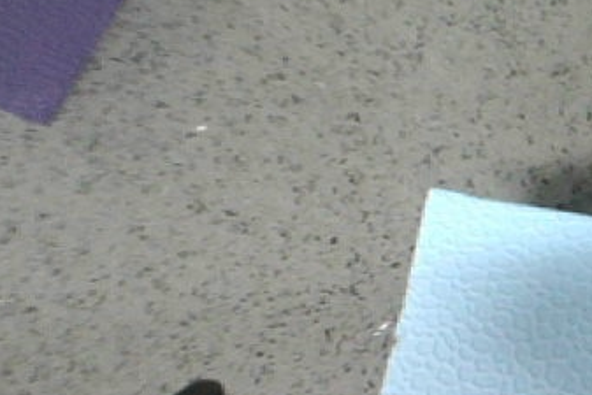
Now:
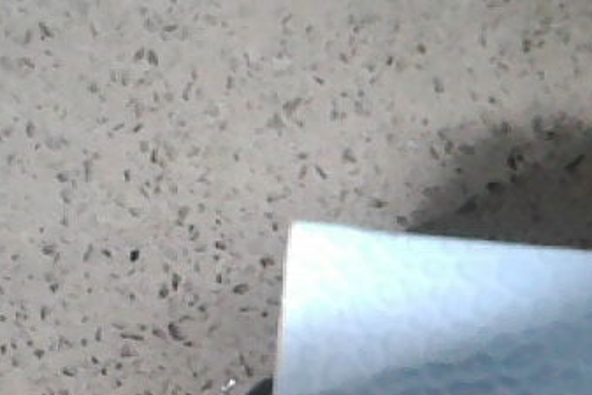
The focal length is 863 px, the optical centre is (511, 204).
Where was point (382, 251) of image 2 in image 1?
[465, 210]
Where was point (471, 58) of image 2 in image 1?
[553, 123]
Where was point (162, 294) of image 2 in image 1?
[348, 265]
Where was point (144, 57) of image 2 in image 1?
[352, 117]
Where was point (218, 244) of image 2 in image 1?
[385, 236]
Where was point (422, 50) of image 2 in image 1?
[522, 117]
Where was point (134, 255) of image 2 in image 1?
[334, 240]
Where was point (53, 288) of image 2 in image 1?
[283, 258]
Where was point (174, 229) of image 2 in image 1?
[359, 225]
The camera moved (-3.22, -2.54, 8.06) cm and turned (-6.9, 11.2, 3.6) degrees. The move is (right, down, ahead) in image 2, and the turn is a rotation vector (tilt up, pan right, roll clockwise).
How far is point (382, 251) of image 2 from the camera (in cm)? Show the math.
In image 1: (465, 210)
Lens distortion: small
Corrected for the turn = (465, 210) rotated by (6.9, -11.2, -3.6) degrees = (288, 112)
Shift in y = 112 − 251 = -139 px
Pixels from centre = 112 − 204 = -92 px
Depth = (focal length × move down − pixels from centre × move ahead) ÷ shift = (863 × (-2.54) − (-92) × 8.06) ÷ (-139) = (-2192.02 − (-741.52)) ÷ (-139) = -1450.5 ÷ (-139) = 10.4 cm
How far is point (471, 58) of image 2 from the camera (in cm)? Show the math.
In image 1: (553, 123)
Lens distortion: small
Corrected for the turn = (553, 123) rotated by (6.9, -11.2, -3.6) degrees = (374, 18)
Shift in x = 374 − 471 = -97 px
Pixels from centre = 374 − 511 = -137 px
Depth = (focal length × move right − pixels from centre × move ahead) ÷ shift = (863 × (-3.22) − (-137) × 8.06) ÷ (-97) = (-2778.86 − (-1104.22)) ÷ (-97) = -1674.64 ÷ (-97) = 17.3 cm
